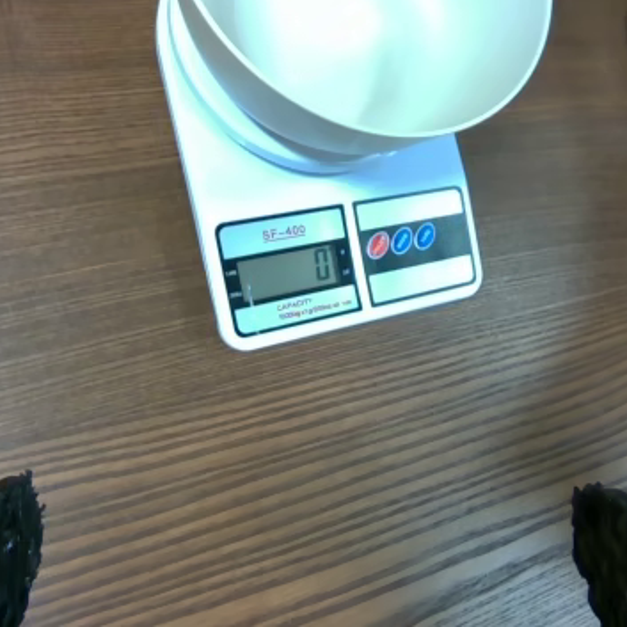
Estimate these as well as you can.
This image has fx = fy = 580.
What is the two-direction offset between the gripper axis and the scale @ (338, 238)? Right: 0.9 centimeters, down: 2.5 centimeters
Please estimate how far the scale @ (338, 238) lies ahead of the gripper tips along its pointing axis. Approx. 20.9 centimeters
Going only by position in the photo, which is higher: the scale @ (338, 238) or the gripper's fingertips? The scale @ (338, 238)
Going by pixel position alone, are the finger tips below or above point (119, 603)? Above
